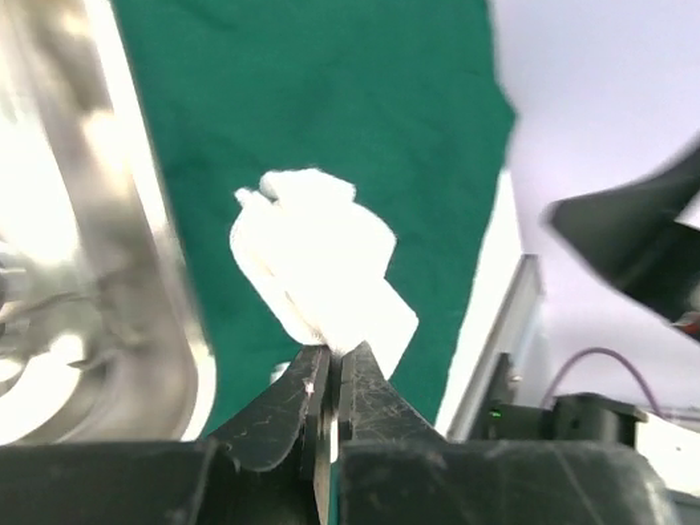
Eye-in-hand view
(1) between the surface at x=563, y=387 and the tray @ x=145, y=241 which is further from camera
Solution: the surface at x=563, y=387
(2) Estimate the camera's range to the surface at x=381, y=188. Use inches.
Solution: ~14.7 inches
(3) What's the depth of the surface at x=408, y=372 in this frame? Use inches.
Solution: ~15.9 inches
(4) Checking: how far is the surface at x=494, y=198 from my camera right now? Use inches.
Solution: ~23.0 inches
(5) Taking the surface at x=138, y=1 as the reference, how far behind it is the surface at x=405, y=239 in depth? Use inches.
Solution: ~7.6 inches
